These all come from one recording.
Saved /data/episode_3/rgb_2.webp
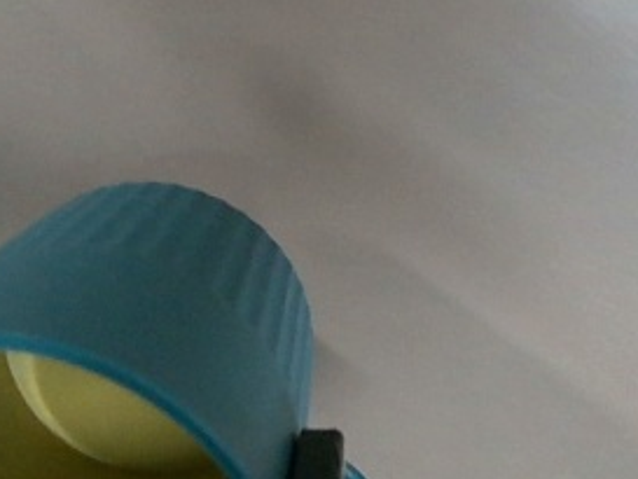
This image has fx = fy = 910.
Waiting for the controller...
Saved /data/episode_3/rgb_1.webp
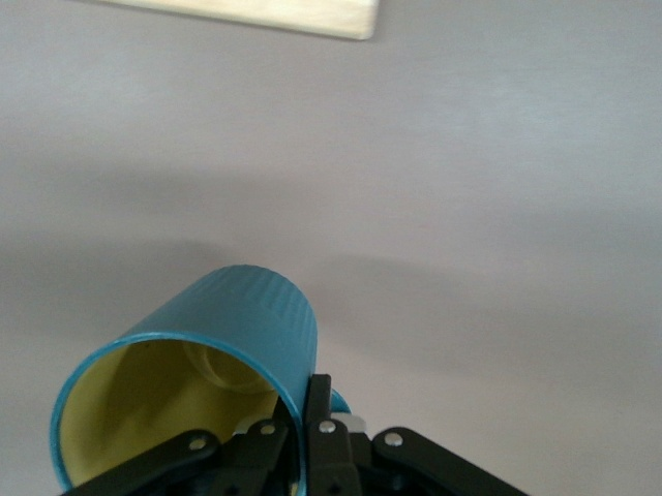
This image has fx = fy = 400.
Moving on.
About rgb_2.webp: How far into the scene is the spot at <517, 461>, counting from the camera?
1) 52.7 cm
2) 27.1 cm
2)
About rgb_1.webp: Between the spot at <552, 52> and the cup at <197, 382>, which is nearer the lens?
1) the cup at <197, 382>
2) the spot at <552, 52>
1)
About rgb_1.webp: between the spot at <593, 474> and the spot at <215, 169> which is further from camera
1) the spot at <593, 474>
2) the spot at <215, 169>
1)
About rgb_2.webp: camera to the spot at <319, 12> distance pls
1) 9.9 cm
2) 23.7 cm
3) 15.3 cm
2)
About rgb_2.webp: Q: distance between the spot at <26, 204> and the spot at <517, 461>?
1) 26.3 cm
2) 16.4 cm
2)
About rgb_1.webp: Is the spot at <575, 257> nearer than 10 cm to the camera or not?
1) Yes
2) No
2)
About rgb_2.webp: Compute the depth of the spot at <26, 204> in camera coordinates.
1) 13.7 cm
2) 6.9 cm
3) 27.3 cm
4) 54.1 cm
3)
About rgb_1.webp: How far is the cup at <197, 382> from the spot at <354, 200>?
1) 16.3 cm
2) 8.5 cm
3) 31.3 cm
1)
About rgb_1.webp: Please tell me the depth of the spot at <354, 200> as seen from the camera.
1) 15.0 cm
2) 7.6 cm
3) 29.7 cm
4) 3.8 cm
3)
